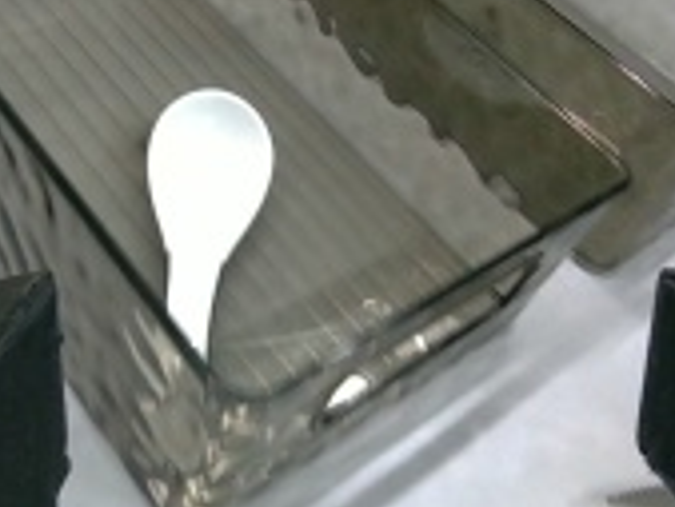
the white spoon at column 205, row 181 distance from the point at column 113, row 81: 7.1 centimetres
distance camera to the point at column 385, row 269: 31.0 centimetres
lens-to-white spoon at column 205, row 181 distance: 29.0 centimetres
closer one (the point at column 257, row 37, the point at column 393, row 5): the point at column 393, row 5
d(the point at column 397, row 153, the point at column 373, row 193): 1.7 centimetres
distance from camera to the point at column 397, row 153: 32.9 centimetres
